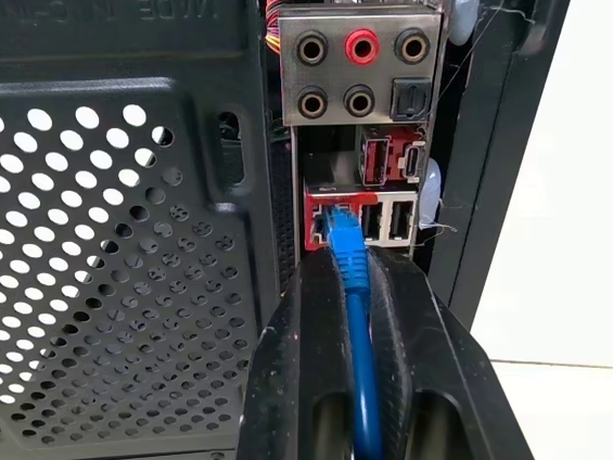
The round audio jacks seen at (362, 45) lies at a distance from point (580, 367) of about 22.9 cm.
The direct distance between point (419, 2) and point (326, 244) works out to 7.0 cm.
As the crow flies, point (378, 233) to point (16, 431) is 15.6 cm.
